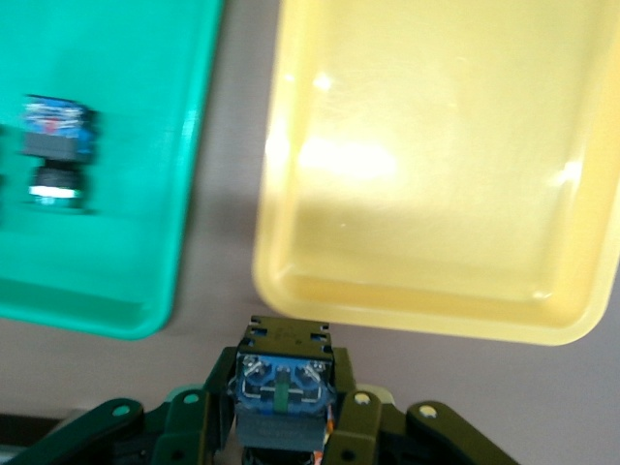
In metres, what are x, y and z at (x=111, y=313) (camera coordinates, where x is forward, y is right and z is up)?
(0.283, -0.153, -0.060)

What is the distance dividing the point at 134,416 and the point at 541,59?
0.337 m

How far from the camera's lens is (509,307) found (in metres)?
0.299

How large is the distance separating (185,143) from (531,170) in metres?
0.261

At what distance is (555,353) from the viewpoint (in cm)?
31.4

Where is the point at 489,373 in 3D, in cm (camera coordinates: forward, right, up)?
(31.4, 15.0, -11.8)

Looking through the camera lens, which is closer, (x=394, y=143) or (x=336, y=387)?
(x=336, y=387)

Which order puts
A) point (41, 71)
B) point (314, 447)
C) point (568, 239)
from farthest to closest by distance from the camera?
point (568, 239), point (41, 71), point (314, 447)

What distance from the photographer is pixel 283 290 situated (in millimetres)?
274

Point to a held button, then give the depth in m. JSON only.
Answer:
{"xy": [59, 126], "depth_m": 0.250}

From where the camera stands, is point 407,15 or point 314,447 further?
point 407,15

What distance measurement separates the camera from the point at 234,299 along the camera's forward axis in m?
0.298

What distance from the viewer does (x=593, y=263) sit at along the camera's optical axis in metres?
0.282

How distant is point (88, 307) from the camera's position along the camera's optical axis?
28.3 centimetres

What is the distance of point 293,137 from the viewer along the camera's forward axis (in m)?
0.264

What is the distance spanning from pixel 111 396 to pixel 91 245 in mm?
126

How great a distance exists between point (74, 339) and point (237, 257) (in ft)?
0.488

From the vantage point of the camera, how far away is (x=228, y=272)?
29.5 centimetres
